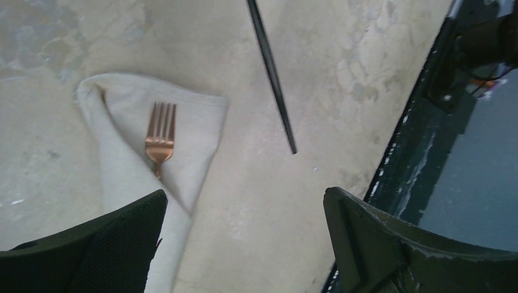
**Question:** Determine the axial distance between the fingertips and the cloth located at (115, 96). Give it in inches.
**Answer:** 4.6 inches

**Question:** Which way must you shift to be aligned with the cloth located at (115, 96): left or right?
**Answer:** Left

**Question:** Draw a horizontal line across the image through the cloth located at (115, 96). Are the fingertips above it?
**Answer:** No

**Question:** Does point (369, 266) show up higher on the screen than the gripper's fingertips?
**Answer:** No

